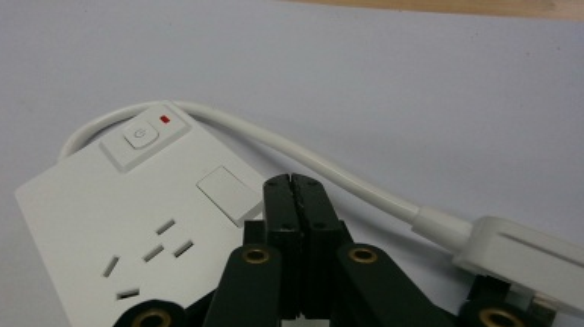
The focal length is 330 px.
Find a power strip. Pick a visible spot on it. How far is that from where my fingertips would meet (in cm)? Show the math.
Where the fingertips would meet: at (287, 206), depth ≈ 11.2 cm
Power strip: at (123, 227), depth ≈ 12.6 cm
Ahead = object depth - fingertip depth = 12.6 - 11.2 = 1.4 cm
Right of the fingertips ≈ -6.2 cm
Down from the fingertips ≈ 0.9 cm
Total distance = √(ahead² + right² + down²) = √(1.4² + (-6.2)² + 0.9²) = 6.4 cm
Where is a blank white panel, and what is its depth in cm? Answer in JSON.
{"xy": [229, 194], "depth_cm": 12.8}
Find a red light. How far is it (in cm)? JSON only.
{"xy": [166, 118], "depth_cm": 16.0}
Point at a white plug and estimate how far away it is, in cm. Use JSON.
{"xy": [525, 253], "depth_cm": 9.1}
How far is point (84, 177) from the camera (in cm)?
14.6
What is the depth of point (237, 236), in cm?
11.7
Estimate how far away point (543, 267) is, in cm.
8.9
